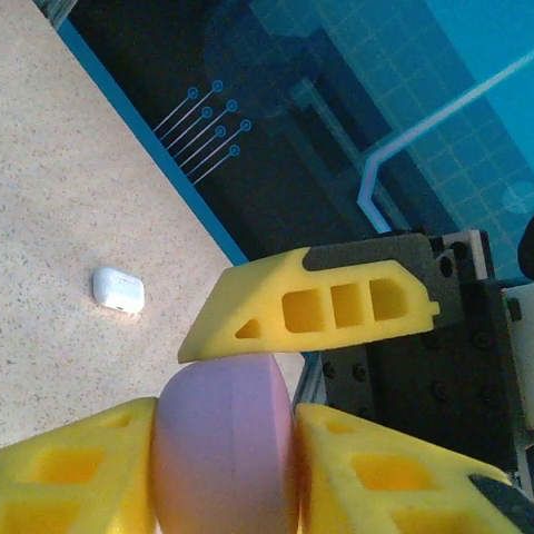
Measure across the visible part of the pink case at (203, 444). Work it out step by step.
True size ≈ 2.4 cm
Endpoints: (153, 446), (292, 443)
Apparent size = √((292 − 153)² + (446 − 443)²) = 139 px
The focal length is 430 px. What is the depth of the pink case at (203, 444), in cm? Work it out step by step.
Depth = focal length × true size ÷ apparent size = 430 × 2.4 ÷ 139 = 7.4 cm
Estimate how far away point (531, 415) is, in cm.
13.2
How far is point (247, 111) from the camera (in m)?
0.662
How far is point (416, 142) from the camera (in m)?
0.596
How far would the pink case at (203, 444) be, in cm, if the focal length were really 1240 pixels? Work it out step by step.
Depth = focal length × true size ÷ apparent size = 1240 × 2.4 ÷ 139 = 21.4 cm
